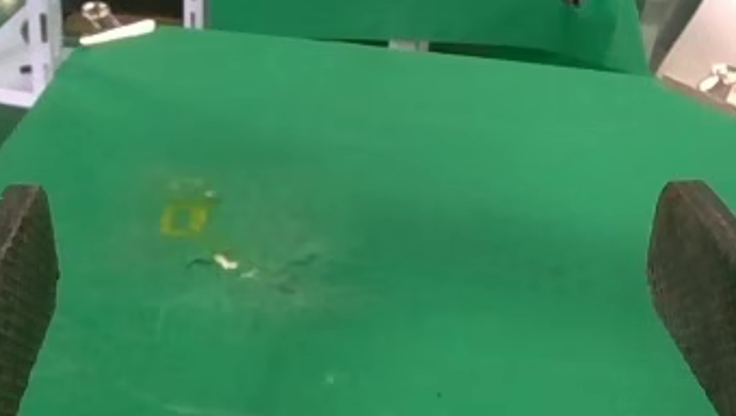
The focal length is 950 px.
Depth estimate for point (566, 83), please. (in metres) 0.898 m
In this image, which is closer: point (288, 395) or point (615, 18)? point (288, 395)
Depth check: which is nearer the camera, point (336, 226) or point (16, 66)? point (336, 226)
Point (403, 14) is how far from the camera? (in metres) 1.546 m
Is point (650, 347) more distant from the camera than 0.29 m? yes
